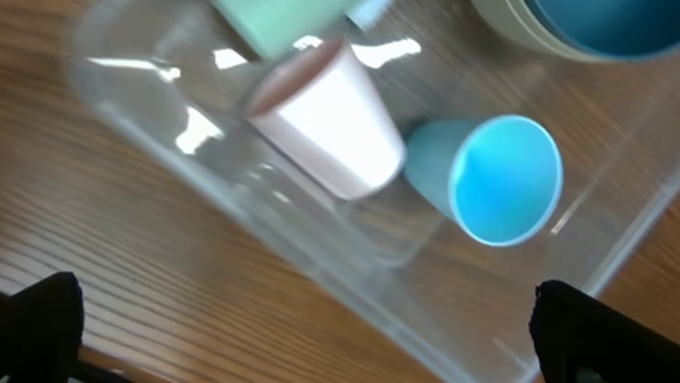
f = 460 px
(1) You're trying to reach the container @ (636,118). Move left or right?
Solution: My answer: right.
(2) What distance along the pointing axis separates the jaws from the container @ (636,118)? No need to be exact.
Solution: Something like 30 cm.
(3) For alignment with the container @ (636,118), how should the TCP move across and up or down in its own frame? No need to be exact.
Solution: Move 29 cm to the right and 9 cm down.
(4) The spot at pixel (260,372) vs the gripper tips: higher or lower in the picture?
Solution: In the picture, the spot at pixel (260,372) appears lower than the gripper tips.
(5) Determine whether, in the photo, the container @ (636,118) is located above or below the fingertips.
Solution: The container @ (636,118) appears above the fingertips in the photo.
